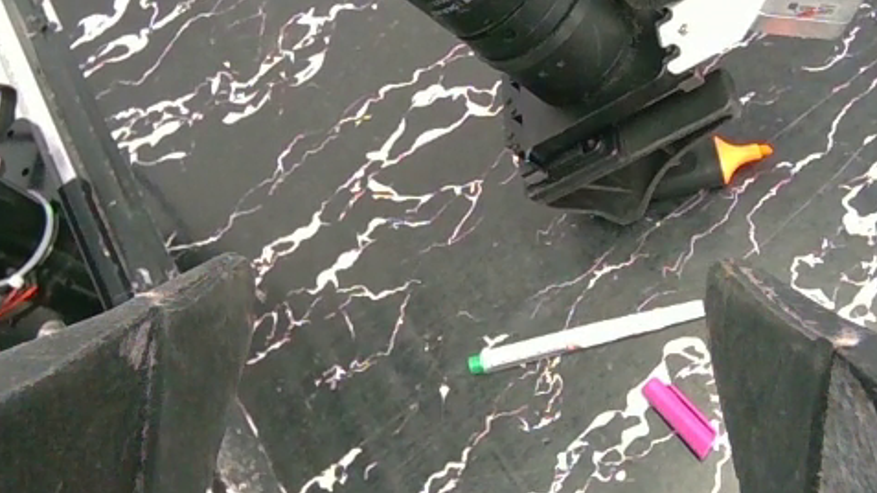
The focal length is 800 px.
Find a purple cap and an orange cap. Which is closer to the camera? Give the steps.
Purple cap: at (675, 409), depth ≈ 37.2 cm
Orange cap: at (736, 155), depth ≈ 41.4 cm
Compare the depths: 37.2 < 41.4
Closer to the camera: purple cap
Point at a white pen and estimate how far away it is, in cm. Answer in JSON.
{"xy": [589, 335], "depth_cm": 39.7}
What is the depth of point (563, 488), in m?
0.376
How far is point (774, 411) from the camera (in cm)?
11.0
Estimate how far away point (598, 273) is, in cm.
41.7
